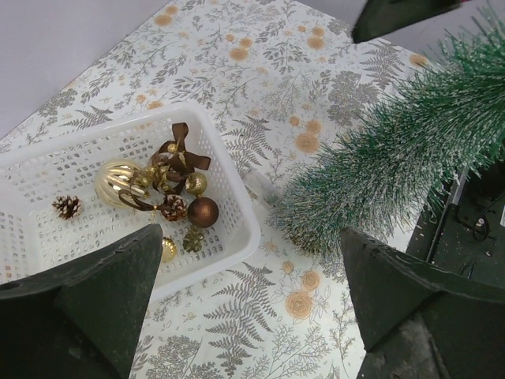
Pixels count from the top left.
Prompt: To protect a centred gripper from the pinecone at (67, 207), on which side should a bumper pad go, left or right?
Response: left

Prompt: If the arm must approach the gold bauble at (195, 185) from the side without crossing over the pinecone in the image, should it come from the right or left?
Response: right

